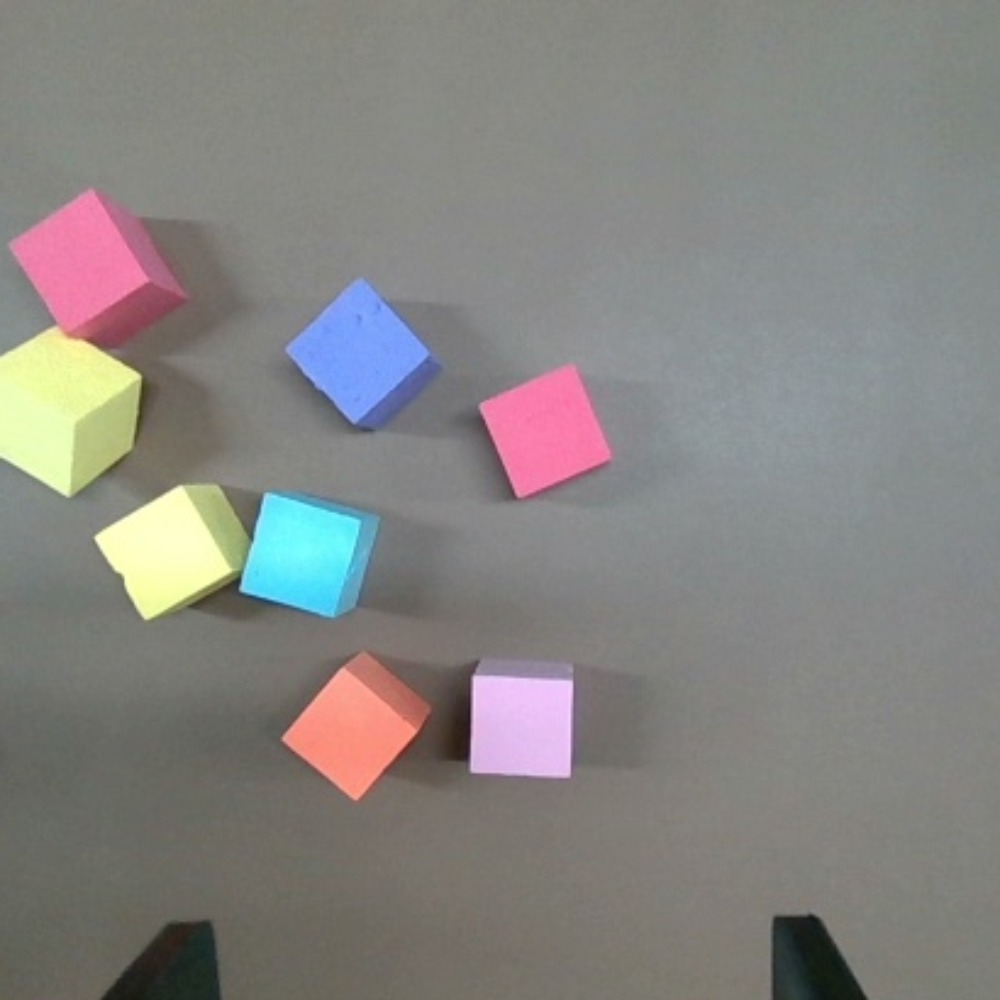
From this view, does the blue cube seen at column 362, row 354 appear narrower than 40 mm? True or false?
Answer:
false
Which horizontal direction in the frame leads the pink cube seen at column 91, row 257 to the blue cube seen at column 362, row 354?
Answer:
right
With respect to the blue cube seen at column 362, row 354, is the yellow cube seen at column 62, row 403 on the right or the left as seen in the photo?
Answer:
left
